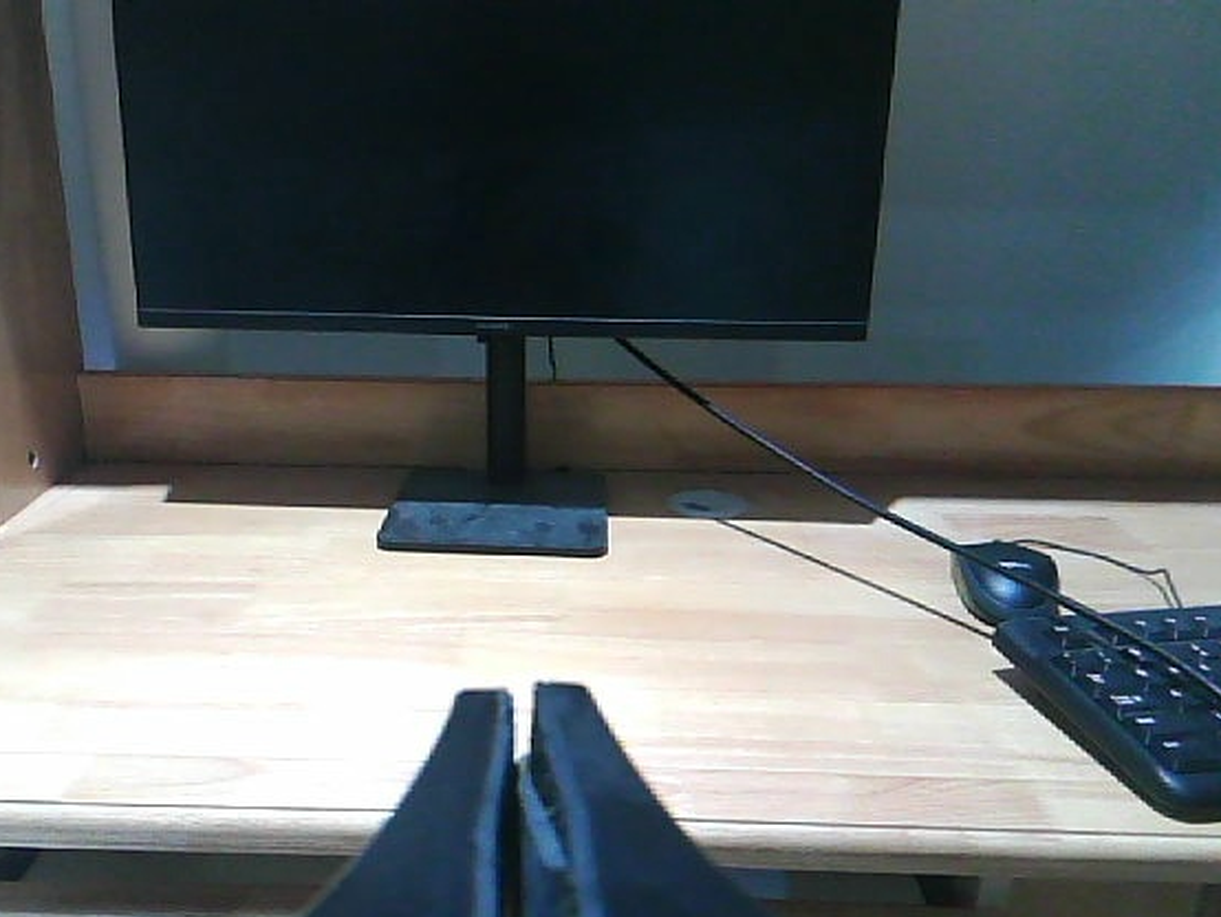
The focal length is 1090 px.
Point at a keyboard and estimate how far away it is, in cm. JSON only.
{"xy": [1138, 702], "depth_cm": 55.7}
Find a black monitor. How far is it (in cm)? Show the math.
Position in the image: (503, 166)
Edge pixels: (135, 278), (871, 278)
Size in pixels = 871 - 135 = 736 px
Physical size ≈ 53.0 cm
Depth = focal length * physical size / size in pixels = 1090 * 53.0 / 736 = 78.5 cm
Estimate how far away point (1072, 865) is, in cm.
50.2
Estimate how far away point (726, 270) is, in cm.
78.0
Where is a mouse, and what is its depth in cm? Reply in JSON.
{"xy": [1001, 587], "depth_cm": 70.3}
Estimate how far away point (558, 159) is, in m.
0.766
